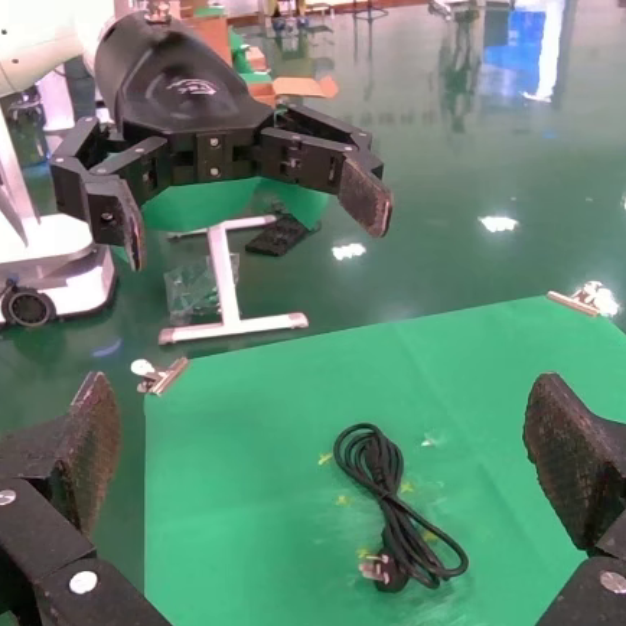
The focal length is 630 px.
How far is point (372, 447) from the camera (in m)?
0.624
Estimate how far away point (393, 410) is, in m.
0.684
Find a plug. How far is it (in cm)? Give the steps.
Pixel: (382, 570)
Opposite edges: (368, 555), (400, 591)
Size in the image = sqrt((400 - 368)**2 + (591 - 555)**2) = 48 px
True size ~ 3.7 cm
Distance from the camera = focal length * true size / size in the image = 630 * 3.7 / 48 = 48.6 cm
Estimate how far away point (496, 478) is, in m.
0.594
